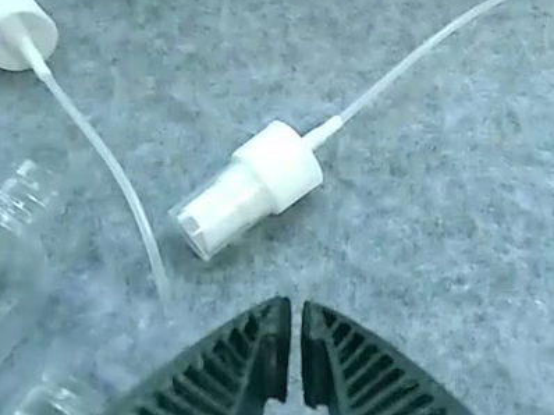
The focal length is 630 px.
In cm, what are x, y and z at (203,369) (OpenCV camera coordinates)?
(-1.2, 2.7, 10.7)

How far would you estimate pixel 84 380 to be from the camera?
6.60 inches

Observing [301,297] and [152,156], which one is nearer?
[301,297]

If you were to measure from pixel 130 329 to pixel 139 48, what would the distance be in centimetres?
10.1

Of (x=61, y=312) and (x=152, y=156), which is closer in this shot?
(x=61, y=312)

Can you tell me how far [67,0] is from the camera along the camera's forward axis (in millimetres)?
235

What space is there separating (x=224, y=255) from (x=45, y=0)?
0.124 m

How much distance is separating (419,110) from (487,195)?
3.7 centimetres

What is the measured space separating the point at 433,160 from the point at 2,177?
0.132 metres

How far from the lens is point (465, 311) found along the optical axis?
0.169 metres

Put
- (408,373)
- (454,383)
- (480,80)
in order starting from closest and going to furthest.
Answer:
1. (408,373)
2. (454,383)
3. (480,80)

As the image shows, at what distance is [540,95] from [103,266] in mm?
149

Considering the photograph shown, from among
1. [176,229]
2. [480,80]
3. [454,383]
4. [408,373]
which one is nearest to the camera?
[408,373]

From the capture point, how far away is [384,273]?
17.6 centimetres

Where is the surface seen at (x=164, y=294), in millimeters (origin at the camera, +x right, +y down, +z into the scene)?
(-31, 24, 178)

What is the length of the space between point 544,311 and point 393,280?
0.139ft

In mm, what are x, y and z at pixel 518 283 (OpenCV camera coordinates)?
(68, 22, 172)

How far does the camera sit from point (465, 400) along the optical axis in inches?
6.23

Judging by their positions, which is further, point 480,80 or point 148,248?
point 480,80

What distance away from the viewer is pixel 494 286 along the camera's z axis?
17.2cm

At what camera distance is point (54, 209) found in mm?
193

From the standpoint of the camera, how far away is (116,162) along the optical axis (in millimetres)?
197

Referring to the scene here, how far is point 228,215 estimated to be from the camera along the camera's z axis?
0.174 m
